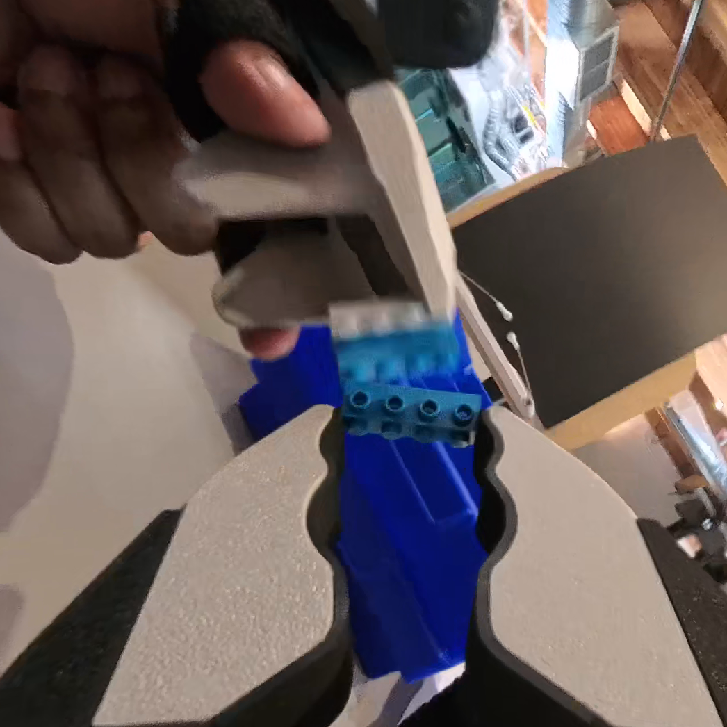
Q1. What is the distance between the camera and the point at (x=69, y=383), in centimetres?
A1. I'd say 23.5 cm.

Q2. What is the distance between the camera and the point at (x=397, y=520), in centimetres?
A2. I'd say 28.8 cm.

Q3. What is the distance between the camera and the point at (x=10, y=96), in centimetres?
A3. I'd say 18.1 cm.

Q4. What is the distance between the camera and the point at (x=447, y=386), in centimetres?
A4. I'd say 56.4 cm.

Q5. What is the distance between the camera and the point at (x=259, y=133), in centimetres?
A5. I'd say 14.8 cm.

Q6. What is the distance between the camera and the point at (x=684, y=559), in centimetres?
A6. I'd say 7.8 cm.

